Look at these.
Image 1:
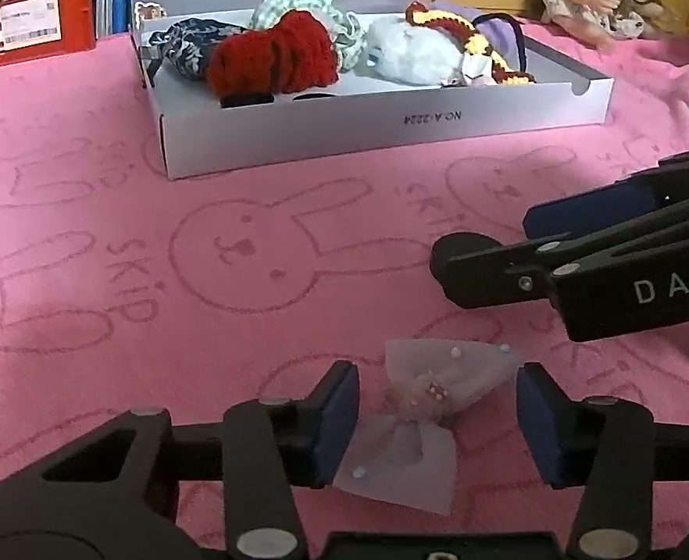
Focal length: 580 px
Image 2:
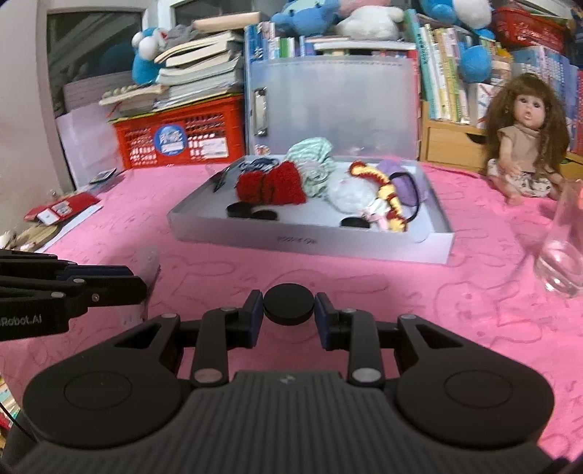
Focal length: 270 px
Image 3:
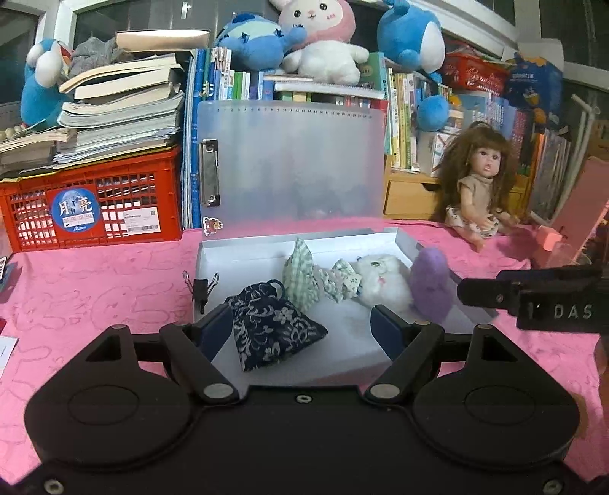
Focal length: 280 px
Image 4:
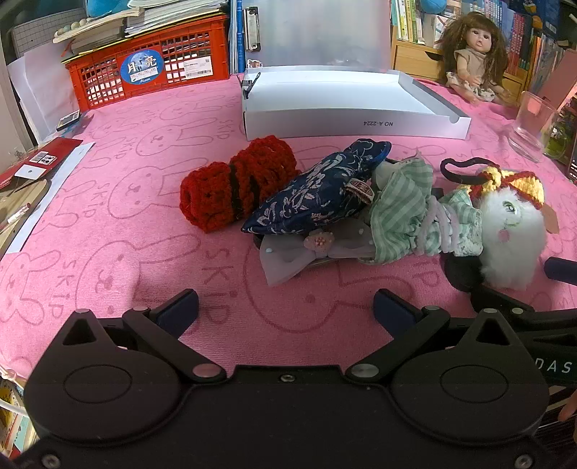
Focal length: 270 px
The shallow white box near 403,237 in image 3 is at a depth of 16.6 inches.
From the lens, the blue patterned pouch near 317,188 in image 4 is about 5.2 inches away.
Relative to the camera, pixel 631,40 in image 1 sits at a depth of 23.4 inches.
